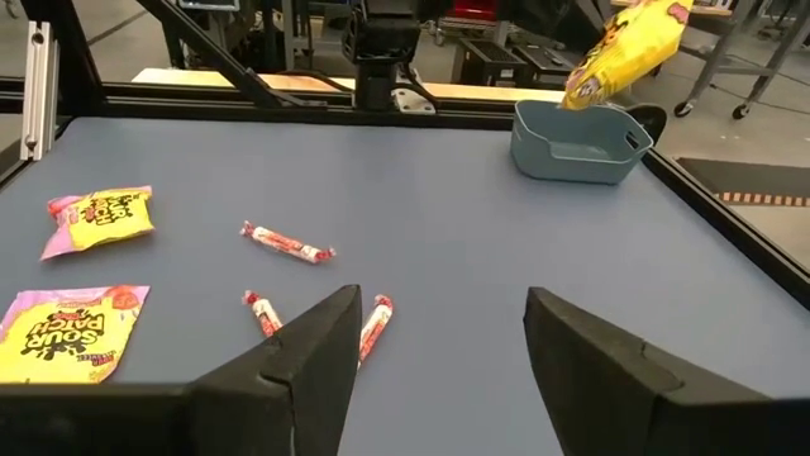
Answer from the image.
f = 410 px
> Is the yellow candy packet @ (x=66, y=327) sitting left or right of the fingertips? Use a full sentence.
In this image, the yellow candy packet @ (x=66, y=327) sits on the gripper's left.
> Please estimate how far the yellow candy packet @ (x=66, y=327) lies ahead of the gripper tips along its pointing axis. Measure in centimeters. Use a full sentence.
For the fingertips to be even with the yellow candy packet @ (x=66, y=327), the arm must advance 12.6 cm.
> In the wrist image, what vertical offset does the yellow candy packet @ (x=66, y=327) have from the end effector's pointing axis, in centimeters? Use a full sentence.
In the end effector frame, the vertical misalignment between the approach axis and the yellow candy packet @ (x=66, y=327) is 9.5 cm down.
